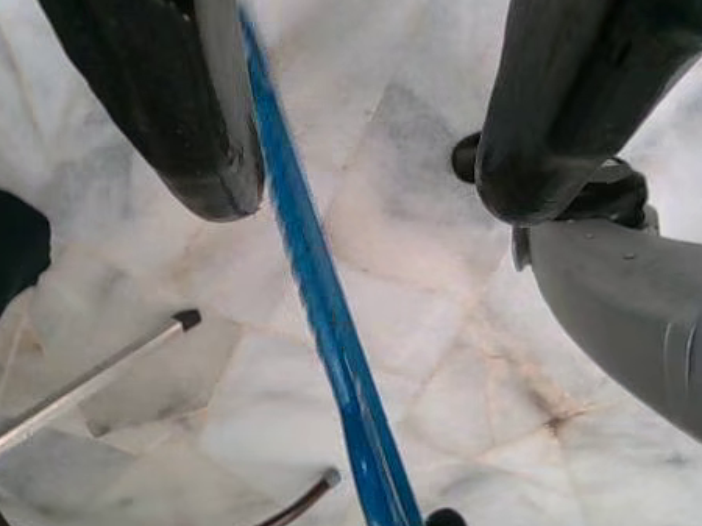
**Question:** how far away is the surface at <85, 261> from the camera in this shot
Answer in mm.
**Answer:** About 701 mm.

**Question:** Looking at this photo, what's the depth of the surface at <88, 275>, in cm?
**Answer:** About 70.9 cm.

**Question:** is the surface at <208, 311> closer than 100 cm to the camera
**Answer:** Yes.

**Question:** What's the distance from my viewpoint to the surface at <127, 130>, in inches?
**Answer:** About 2.6 in.

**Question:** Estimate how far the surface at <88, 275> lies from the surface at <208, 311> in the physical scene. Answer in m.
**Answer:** About 0.141 m.

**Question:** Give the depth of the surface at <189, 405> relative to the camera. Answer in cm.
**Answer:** About 78.6 cm.

